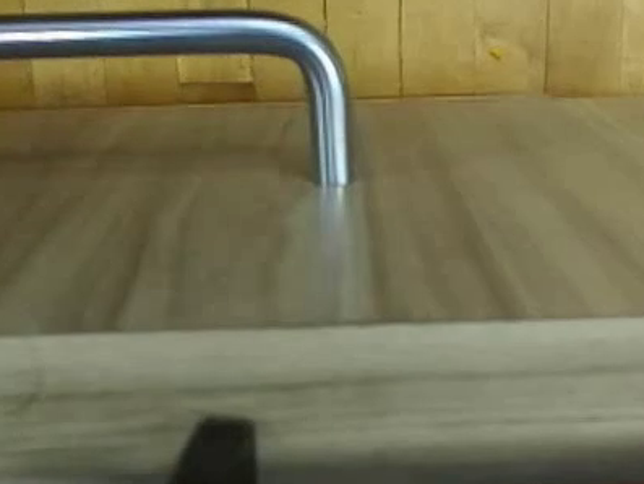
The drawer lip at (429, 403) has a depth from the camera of 152 mm.
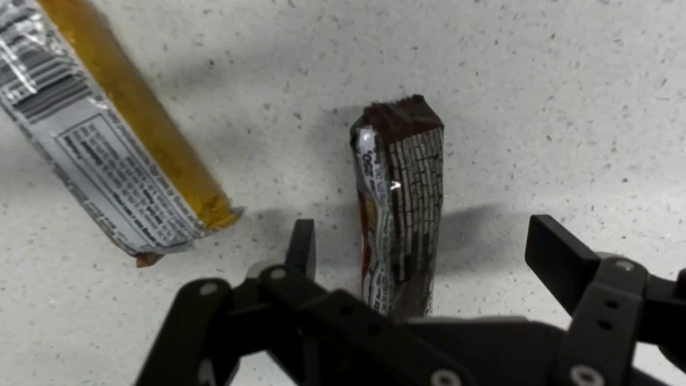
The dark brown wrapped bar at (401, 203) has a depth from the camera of 142 mm.
